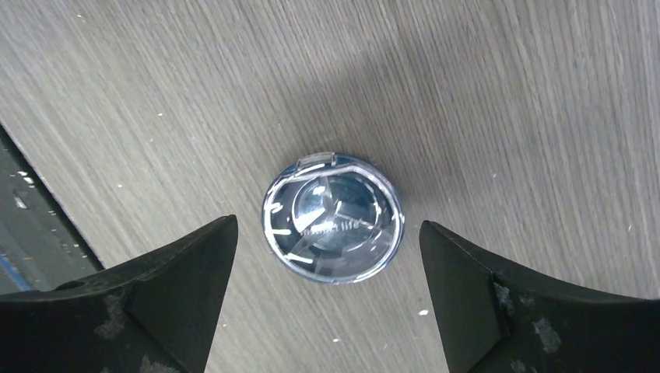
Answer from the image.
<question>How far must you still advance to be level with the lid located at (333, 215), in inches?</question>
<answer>Roughly 0.6 inches.</answer>
